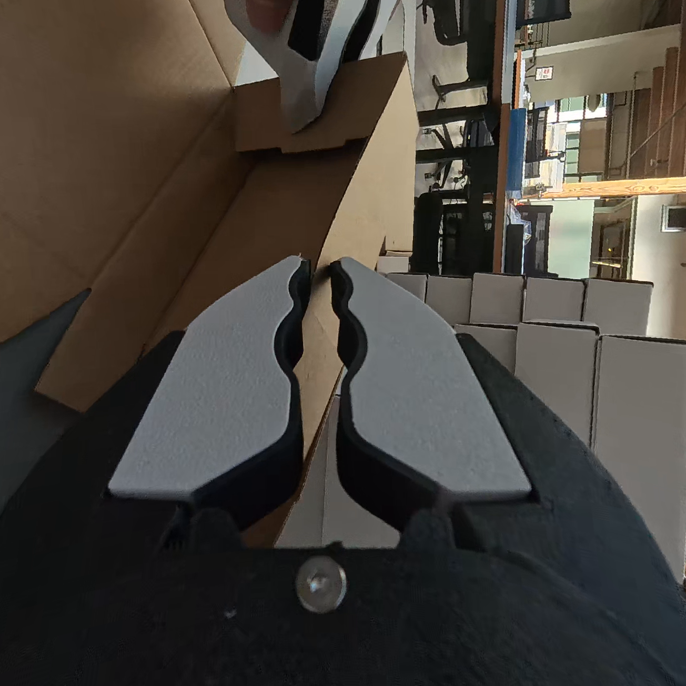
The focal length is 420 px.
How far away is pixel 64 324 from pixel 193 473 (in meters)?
0.126

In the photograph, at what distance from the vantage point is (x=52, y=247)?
0.485 ft

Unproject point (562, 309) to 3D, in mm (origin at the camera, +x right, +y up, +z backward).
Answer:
(225, 40, -451)

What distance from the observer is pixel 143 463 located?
69 mm

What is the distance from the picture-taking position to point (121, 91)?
0.162m

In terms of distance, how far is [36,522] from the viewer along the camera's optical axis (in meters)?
0.061

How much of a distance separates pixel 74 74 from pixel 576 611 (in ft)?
0.671

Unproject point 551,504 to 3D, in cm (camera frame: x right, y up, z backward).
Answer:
(3.0, -2.3, -6.7)

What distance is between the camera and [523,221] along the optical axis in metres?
2.263

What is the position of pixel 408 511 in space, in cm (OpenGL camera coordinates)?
(1.0, -2.6, -7.4)

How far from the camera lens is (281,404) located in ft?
0.260

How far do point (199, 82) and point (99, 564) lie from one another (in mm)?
223

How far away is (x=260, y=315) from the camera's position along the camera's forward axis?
99 millimetres

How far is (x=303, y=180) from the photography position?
0.200 metres

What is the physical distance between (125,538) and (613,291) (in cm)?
47.9

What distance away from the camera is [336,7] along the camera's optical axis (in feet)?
0.483
